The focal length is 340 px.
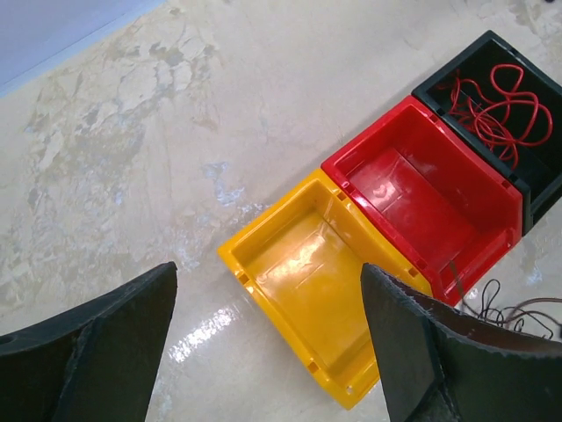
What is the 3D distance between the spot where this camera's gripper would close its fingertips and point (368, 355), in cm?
20.9

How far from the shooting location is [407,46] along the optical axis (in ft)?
1.457

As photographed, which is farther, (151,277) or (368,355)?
(368,355)

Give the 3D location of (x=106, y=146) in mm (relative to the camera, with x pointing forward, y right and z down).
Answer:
(403, -213, -80)

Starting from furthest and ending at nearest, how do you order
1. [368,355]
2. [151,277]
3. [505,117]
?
[505,117] → [368,355] → [151,277]

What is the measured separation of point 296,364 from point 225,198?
190 millimetres

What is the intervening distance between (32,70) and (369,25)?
440 millimetres

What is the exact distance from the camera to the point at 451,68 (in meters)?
0.341

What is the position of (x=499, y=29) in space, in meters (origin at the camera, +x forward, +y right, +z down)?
(0.452, 0.284, -0.246)

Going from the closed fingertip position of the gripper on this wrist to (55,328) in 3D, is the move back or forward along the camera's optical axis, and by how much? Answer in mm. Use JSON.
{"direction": "back", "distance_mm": 69}

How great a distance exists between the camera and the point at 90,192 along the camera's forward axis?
38.7 centimetres

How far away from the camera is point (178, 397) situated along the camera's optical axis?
329 mm

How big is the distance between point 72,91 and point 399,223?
0.427 meters

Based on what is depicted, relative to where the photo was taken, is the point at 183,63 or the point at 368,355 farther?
the point at 183,63

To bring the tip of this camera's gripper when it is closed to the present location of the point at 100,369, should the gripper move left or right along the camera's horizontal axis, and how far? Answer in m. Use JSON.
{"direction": "left", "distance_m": 0.039}

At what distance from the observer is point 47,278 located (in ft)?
1.181

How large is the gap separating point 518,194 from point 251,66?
13.05 inches

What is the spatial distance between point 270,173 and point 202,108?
0.120m

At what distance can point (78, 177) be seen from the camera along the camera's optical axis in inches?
15.42

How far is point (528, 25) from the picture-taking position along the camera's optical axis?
0.454 meters

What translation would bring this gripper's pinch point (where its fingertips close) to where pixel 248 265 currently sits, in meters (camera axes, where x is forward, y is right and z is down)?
(0.212, -0.032, 0.030)

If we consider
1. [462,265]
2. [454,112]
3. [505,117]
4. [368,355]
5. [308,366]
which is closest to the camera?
[308,366]

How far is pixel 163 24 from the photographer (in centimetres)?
45.3

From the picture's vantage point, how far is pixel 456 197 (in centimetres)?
36.7

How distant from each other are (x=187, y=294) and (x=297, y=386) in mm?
143

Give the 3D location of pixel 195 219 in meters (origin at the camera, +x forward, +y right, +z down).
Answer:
(0.378, -0.101, 0.006)

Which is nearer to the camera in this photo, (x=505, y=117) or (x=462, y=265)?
(x=462, y=265)
